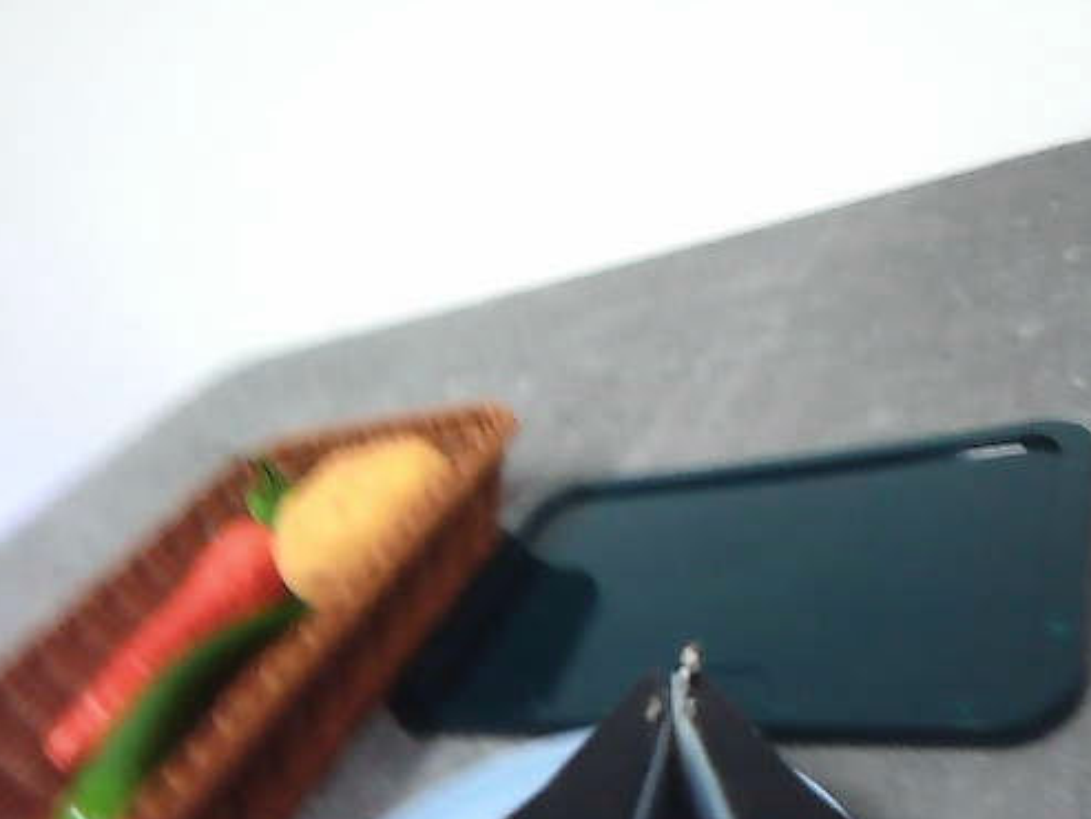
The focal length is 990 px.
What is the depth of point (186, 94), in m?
0.830
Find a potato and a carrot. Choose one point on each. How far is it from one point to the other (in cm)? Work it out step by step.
Potato: at (357, 519), depth ≈ 43.8 cm
Carrot: at (169, 627), depth ≈ 45.6 cm
Gap in the image plane ≈ 10.4 cm
Depth gap = 45.6 - 43.8 = 1.8 cm
Straight-line distance = √(gap in the image plane² + depth gap²) = √(10.4² + 1.8²) = 10.6 cm
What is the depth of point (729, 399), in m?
0.538
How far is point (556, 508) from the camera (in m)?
0.505
